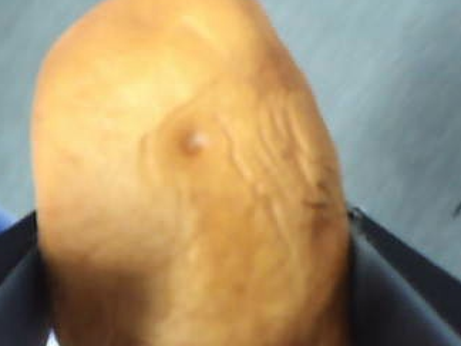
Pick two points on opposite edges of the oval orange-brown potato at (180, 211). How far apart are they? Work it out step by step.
Actual size ≈ 4.9 cm
Edge pixels: (39, 224), (341, 197)
Size in pixels = √((341 - 39)² + (224 - 197)²) = 303 px
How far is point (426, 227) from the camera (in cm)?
31.7
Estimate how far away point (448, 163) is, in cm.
32.3
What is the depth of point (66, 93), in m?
0.101
